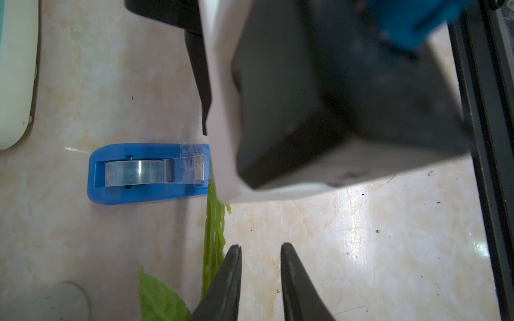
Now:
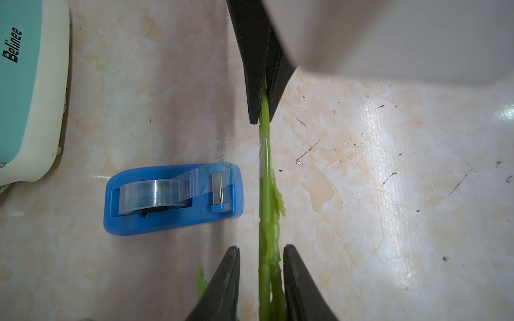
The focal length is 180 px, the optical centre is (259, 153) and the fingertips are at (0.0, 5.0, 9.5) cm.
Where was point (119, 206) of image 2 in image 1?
[105, 180]
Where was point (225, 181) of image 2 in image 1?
[206, 160]
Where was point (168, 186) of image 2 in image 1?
[154, 166]
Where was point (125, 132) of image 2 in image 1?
[104, 106]
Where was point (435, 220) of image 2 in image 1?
[374, 202]
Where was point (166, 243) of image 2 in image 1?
[147, 214]
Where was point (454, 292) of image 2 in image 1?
[381, 256]
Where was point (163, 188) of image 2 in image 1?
[148, 168]
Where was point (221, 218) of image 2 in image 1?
[201, 193]
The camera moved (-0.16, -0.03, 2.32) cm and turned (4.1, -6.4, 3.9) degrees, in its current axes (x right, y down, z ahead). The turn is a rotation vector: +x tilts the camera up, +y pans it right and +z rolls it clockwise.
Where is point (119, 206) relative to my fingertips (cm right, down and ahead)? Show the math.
Same point in image 1: (105, 180)
Lens distortion: small
With the camera's turn undone = (105, 180) rotated by (-4.1, 6.4, -3.9) degrees = (137, 200)
Parallax in x = 137 - 119 = 18 px
Pixels from centre = 137 - 259 = -122 px
Depth = (focal length * move right - pixels from centre * move ahead) / parallax = (180 * (-0.16) - (-122) * 2.32) / 18 = (-28.8 - (-283.04)) / 18 = 254.24 / 18 = 14.1 cm
Right of the camera ≈ -11.0 cm
Down from the camera ≈ 3.9 cm
Offset = (right, down, depth) - fingertips = (-11.0, 3.9, 14.1) - (0.0, 5.0, 9.5) = (-11.0, -1.1, 4.6) cm
If I closed now, would that point be between the fingertips? no
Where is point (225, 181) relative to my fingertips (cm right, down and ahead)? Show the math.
Same point in image 1: (206, 160)
Lens distortion: small
With the camera's turn undone = (206, 160) rotated by (-4.1, 6.4, -3.9) degrees = (228, 175)
Parallax in y = 175 - 181 = -6 px, too small to triangulate
Depth by eye ≈ 15.7 cm
Right of the camera ≈ -3.0 cm
Down from the camera ≈ 2.2 cm
Offset = (right, down, depth) - fingertips = (-3.0, 2.2, 15.7) - (0.0, 5.0, 9.5) = (-3.0, -2.8, 6.2) cm
If I closed now, would that point be between the fingertips? no
